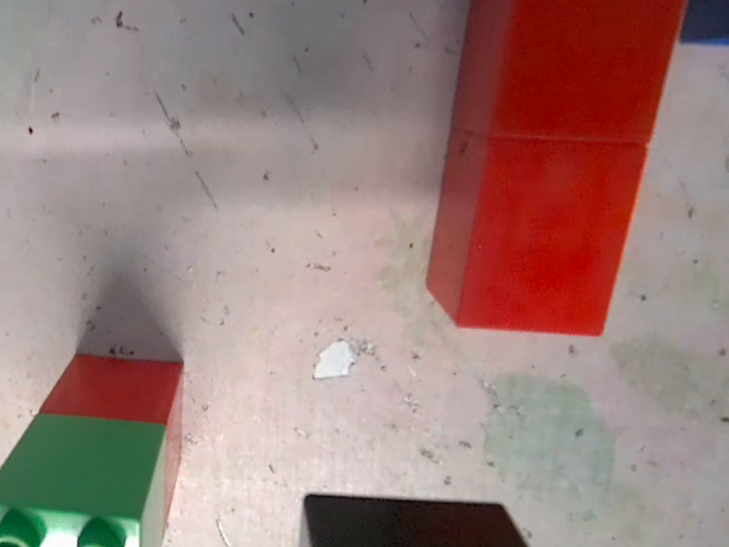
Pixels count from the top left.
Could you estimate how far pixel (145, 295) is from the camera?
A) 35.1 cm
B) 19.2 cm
B
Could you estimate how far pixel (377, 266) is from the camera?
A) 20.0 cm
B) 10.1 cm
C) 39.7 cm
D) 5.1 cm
A
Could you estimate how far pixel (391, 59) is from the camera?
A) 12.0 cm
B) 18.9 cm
B
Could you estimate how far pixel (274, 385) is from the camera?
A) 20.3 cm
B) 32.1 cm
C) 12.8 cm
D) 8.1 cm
A
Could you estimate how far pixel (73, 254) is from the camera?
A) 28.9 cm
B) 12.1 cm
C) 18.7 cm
C
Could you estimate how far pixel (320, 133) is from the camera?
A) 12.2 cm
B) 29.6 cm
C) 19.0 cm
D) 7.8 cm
C
